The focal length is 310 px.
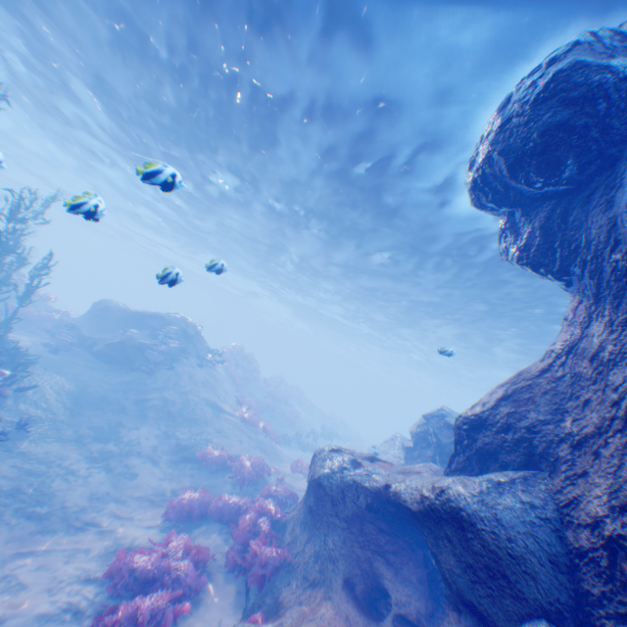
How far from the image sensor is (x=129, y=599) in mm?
6543

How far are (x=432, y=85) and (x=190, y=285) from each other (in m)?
71.0

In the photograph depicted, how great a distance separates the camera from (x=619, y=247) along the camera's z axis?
4.34 m

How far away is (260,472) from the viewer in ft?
41.9

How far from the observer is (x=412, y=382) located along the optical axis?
7106 centimetres

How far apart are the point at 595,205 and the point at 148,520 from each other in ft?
42.0

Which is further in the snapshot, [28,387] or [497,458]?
[28,387]

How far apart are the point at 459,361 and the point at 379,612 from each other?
33.1 m

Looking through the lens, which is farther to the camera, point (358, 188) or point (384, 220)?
point (384, 220)

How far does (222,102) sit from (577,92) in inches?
474

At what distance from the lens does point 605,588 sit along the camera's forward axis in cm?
338

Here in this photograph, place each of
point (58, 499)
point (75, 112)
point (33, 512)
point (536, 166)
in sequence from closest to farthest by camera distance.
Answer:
point (536, 166) → point (33, 512) → point (58, 499) → point (75, 112)

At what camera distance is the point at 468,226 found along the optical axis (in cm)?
1334

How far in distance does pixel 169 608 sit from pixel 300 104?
553 inches

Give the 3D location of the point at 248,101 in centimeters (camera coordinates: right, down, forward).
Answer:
(-246, -800, 1182)

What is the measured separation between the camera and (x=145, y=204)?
28.9 metres

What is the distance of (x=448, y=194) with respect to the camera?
12078 millimetres

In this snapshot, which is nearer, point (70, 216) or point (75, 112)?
point (75, 112)

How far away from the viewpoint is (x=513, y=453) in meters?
5.60

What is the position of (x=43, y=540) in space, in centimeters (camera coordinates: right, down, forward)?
(-649, 545, 754)

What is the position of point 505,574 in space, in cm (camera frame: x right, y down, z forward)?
(259, 353, 423)

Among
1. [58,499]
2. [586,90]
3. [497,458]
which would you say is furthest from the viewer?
[58,499]

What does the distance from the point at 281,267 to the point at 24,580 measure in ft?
84.4
